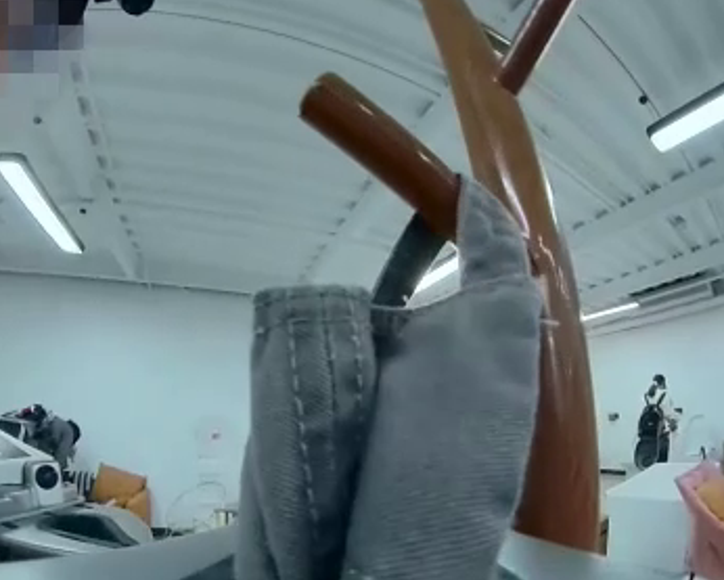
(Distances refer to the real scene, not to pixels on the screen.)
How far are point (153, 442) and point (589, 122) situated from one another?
15.248 ft

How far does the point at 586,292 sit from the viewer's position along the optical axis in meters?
4.121

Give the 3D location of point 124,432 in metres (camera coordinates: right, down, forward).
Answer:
(-2.559, 1.434, 2.676)

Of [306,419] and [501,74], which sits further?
[501,74]

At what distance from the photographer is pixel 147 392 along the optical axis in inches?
114.73

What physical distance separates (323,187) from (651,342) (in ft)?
15.965

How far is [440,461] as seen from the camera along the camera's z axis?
0.191 feet

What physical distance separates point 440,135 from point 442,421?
2.006m

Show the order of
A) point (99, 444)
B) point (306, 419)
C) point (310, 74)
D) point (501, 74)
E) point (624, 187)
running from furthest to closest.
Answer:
point (99, 444), point (624, 187), point (310, 74), point (501, 74), point (306, 419)

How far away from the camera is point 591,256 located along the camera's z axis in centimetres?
325.8

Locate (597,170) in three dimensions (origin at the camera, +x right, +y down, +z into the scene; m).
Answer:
(1.746, -0.951, 2.054)

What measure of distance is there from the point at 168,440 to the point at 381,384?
12.456 feet

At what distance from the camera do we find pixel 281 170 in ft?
7.137

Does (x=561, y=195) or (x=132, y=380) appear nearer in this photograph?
(x=561, y=195)

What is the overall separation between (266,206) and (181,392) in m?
2.212

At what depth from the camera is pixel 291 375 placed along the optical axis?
0.064m

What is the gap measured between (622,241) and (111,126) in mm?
4530

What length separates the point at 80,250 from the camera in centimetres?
201.9

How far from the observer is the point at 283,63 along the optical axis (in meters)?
1.445

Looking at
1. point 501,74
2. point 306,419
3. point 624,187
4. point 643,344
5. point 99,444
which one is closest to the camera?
point 306,419

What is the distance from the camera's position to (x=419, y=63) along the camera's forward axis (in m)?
1.470

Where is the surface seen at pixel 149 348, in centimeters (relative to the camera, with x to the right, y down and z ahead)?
(-235.4, 58.3, 307.2)

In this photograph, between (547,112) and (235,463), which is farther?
(235,463)
